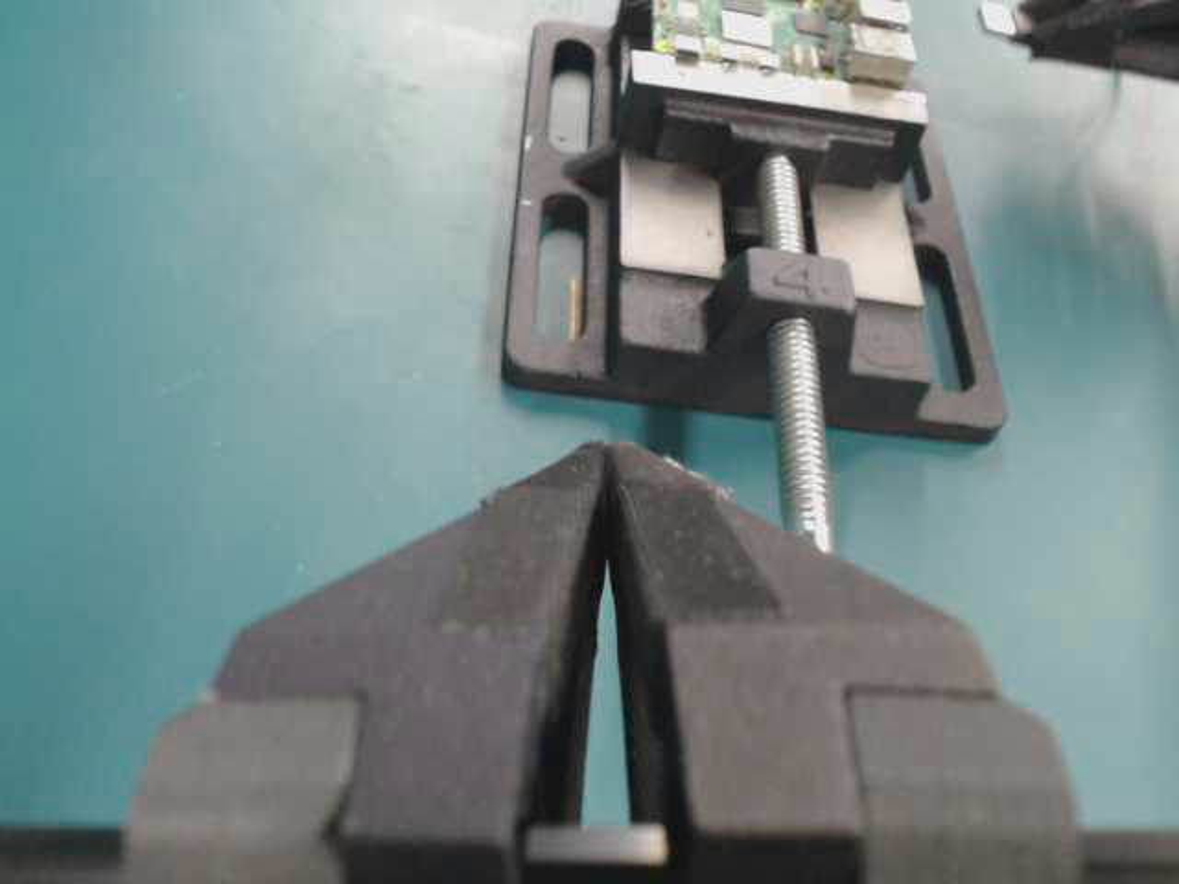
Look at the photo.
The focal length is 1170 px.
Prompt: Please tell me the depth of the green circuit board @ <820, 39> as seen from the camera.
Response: Approx. 42.2 cm.

